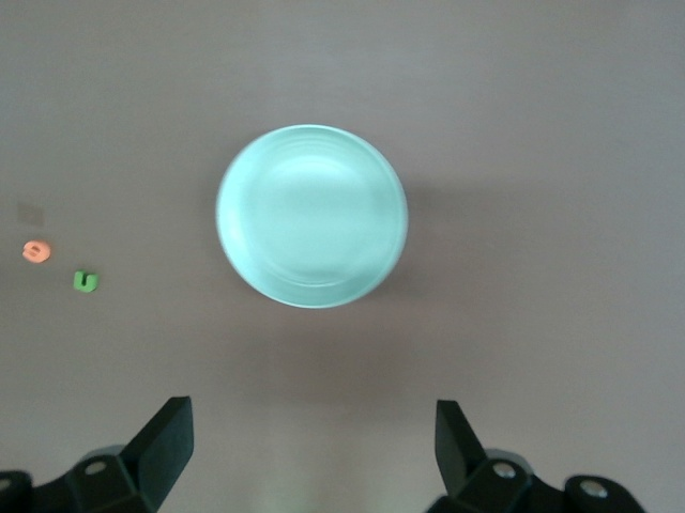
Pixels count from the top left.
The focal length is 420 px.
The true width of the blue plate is 20.1 centimeters.
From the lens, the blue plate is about 45.2 centimeters away.
